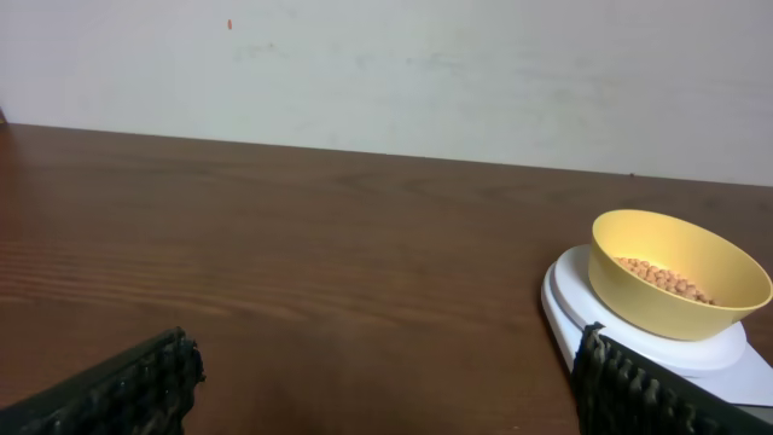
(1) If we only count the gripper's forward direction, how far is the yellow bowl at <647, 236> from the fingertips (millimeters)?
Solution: 230
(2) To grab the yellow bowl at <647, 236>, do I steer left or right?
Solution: right
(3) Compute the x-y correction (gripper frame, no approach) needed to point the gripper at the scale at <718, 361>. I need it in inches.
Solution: right by 9.2; down by 5.5
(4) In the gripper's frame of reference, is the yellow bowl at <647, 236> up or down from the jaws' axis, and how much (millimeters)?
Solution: down by 93
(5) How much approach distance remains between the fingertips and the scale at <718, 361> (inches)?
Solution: 5.2
